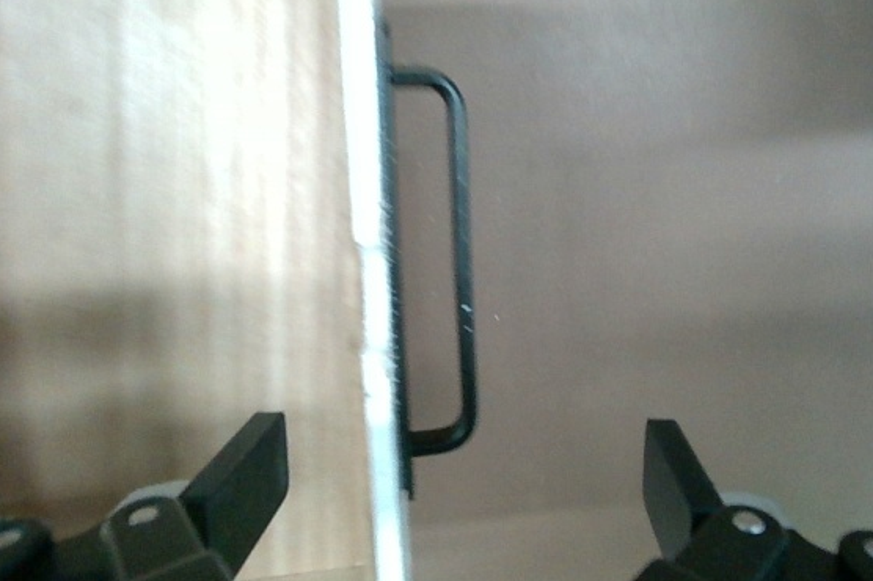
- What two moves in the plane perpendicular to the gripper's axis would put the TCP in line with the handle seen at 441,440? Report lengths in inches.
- Left by 0.8 inches, down by 2.0 inches
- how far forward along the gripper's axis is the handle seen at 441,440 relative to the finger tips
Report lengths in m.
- 0.121 metres
